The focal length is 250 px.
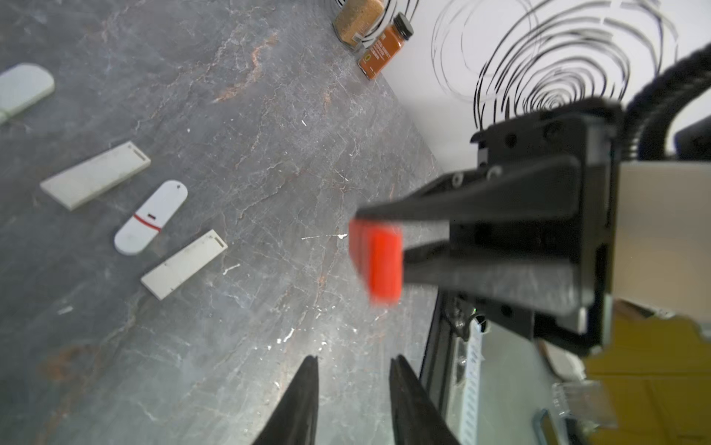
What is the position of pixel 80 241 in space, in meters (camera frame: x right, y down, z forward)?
(-0.169, 0.009, 0.153)

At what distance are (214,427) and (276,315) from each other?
0.259ft

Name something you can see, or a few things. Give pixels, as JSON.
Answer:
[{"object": "red band", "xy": [147, 223]}]

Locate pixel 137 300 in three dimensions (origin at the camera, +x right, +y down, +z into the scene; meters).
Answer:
(-0.141, 0.046, 0.162)

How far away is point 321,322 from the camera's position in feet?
0.81

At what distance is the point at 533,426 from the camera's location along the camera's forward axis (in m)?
0.47

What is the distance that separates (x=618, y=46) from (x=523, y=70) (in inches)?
5.55

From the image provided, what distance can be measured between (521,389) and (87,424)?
0.63 metres

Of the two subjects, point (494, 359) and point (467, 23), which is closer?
point (494, 359)

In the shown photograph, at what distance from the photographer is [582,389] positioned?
578 mm

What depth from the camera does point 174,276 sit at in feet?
0.57

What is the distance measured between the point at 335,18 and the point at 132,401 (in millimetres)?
613

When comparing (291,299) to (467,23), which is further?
(467,23)

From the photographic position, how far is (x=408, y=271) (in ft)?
0.29

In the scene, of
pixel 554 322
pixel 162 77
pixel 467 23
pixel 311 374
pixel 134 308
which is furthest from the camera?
pixel 467 23

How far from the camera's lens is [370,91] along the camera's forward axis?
49.9 cm

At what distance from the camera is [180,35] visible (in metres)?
0.25

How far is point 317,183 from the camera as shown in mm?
310
